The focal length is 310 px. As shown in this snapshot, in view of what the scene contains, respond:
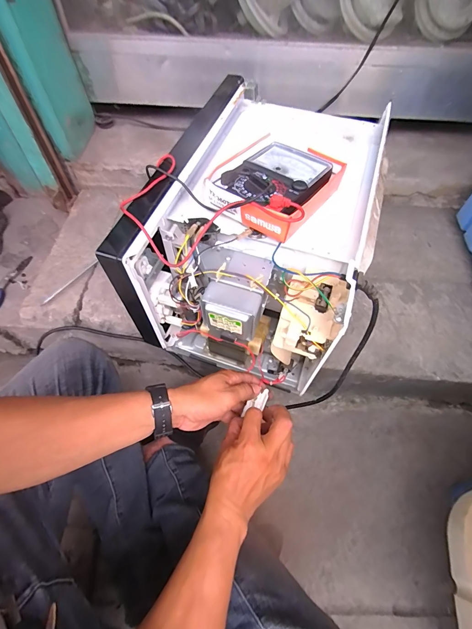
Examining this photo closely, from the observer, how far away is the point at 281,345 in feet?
1.30

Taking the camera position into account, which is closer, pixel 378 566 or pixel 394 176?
pixel 378 566

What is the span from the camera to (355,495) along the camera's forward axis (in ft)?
2.12

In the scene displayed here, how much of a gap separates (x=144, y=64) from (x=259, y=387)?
783 mm

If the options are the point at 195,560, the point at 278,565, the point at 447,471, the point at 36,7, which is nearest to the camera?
the point at 195,560

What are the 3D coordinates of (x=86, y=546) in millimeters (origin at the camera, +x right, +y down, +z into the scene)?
(-294, 455, 618)

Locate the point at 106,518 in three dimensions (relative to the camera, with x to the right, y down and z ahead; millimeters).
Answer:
(-206, 325, 502)

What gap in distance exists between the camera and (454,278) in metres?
0.66

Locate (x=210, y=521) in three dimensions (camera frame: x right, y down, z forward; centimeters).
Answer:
(-2.9, 23.4, 35.6)

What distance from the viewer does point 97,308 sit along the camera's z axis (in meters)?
0.62

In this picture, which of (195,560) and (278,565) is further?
(278,565)

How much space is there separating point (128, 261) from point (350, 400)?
1.907 feet

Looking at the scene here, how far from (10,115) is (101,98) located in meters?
0.26

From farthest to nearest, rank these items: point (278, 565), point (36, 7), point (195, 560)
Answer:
point (36, 7) > point (278, 565) > point (195, 560)

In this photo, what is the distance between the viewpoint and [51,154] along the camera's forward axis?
70.4 cm

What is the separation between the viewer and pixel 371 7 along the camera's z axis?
63.8cm

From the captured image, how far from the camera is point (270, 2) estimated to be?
651 millimetres

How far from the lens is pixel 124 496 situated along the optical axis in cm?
52.6

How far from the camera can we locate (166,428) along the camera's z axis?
0.40 metres

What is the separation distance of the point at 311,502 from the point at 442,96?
93.4 cm

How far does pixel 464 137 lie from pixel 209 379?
36.70 inches

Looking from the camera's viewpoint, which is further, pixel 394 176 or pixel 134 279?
pixel 394 176

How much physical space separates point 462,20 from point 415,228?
42.8 cm
